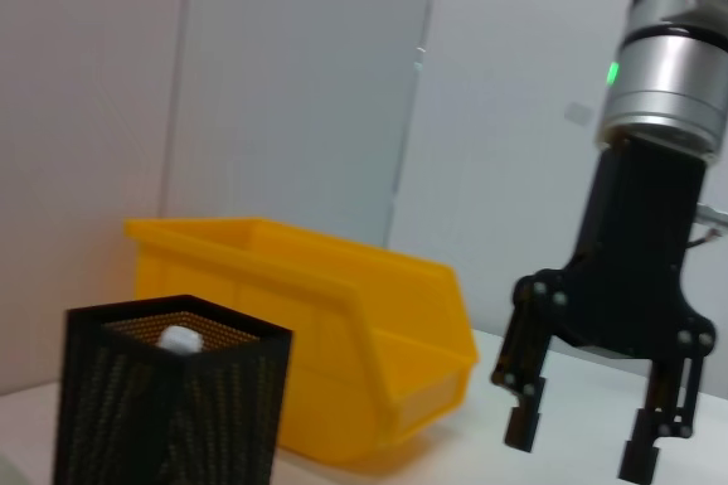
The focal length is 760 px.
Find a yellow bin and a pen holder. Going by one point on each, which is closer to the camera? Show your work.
Yellow bin: pixel (365, 358), depth ≈ 44.5 cm
Pen holder: pixel (166, 437), depth ≈ 31.3 cm
Compare the depths: 31.3 < 44.5
Closer: pen holder
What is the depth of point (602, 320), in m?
0.319
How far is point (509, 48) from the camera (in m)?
0.875
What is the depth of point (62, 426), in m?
0.344
